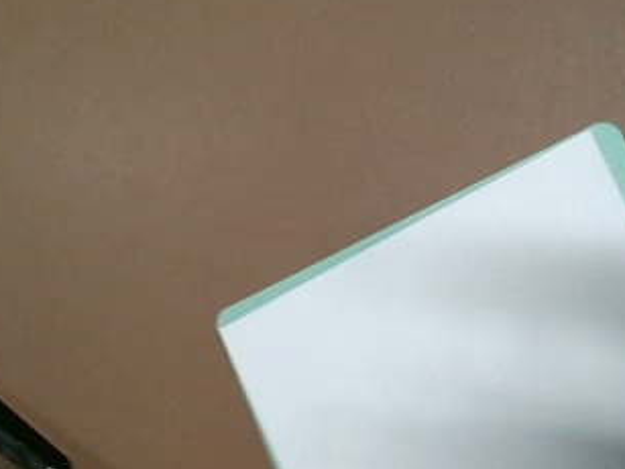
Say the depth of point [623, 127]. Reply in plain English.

Roughly 12.9 in from the viewpoint.

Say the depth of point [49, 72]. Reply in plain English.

Roughly 18.6 in from the viewpoint.

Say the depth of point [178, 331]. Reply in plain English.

Roughly 17.1 in from the viewpoint.

